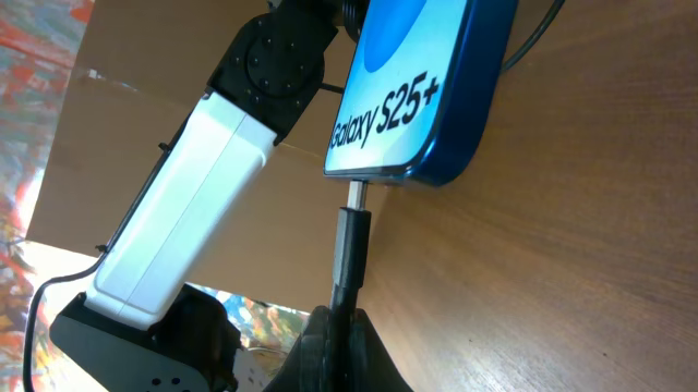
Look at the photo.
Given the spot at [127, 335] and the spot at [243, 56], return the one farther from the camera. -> the spot at [127, 335]
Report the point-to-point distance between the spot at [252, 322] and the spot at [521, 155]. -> 2544 millimeters
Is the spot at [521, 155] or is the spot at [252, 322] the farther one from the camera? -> the spot at [252, 322]
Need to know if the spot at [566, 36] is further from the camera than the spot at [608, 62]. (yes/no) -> yes
